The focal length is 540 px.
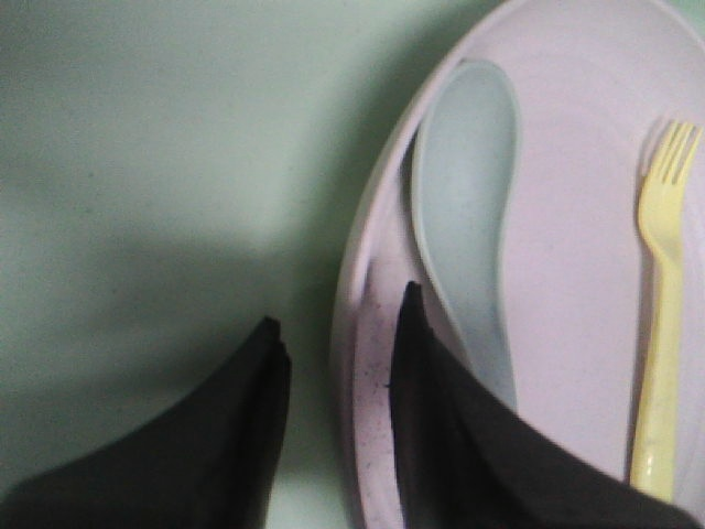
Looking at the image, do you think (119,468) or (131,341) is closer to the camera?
(119,468)

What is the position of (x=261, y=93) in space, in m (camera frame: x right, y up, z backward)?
(-0.022, 0.035, -0.129)

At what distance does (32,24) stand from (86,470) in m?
0.082

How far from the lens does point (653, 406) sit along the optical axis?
20.5 centimetres

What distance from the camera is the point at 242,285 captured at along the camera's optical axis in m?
0.127

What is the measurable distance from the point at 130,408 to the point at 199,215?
4.3 cm

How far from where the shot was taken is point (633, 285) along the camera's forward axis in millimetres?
207

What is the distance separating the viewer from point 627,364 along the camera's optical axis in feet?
0.673

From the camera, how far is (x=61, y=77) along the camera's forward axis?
0.105 meters

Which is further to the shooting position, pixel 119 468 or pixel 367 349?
pixel 367 349

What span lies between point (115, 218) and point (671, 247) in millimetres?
198

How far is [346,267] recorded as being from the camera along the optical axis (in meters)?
0.130

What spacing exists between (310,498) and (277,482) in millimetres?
11

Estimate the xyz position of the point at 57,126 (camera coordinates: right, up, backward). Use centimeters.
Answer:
(-5.7, 2.2, -10.5)

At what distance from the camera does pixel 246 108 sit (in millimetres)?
127

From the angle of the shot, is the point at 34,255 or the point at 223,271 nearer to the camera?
the point at 34,255

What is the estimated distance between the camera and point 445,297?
0.505ft

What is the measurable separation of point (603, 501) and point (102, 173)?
10.2 centimetres

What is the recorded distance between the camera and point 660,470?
8.16 inches

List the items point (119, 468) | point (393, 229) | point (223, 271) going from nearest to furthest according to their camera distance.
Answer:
point (119, 468) → point (223, 271) → point (393, 229)

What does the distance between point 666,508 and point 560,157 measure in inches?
5.39

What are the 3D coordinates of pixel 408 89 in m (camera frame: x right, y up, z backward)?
(0.016, 0.043, -0.155)

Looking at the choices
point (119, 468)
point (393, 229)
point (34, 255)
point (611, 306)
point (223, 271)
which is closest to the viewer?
point (119, 468)
